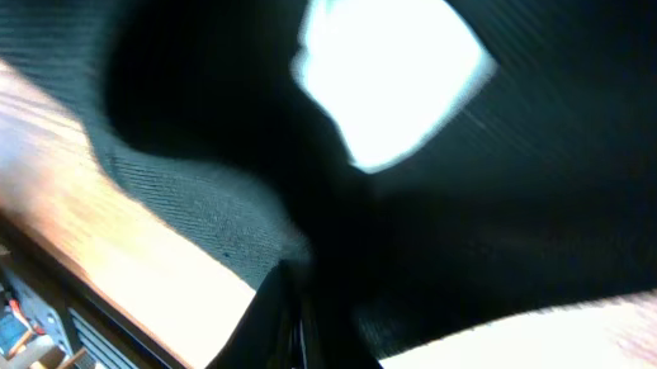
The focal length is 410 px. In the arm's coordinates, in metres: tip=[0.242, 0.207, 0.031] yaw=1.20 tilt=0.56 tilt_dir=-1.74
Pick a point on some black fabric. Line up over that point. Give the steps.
Black fabric: at (535, 214)
Where the gripper would land: (363, 197)
Error right in the image ≈ 0.044 m
Error up in the image ≈ 0.012 m (measured parallel to the ground, though from here the point appears below the landing spot)
Image right, in the arm's axes = (cos(yaw), sin(yaw)) = (cos(1.20), sin(1.20)) = (0.362, 0.932)
Image up, in the arm's axes = (-sin(yaw), cos(yaw)) = (-0.932, 0.362)
Move = error right × image right + error up × image up = 0.044 × (0.362, 0.932) + 0.012 × (-0.932, 0.362) = (0.005, 0.045) m
Goal = tip + move = (0.242, 0.207) + (0.005, 0.045) = (0.247, 0.252) m
Distance to move = √(0.005² + 0.045²) = 0.045 m
Already lined up (within 0.02 m)? 0.045 ≥ 0.02, so no
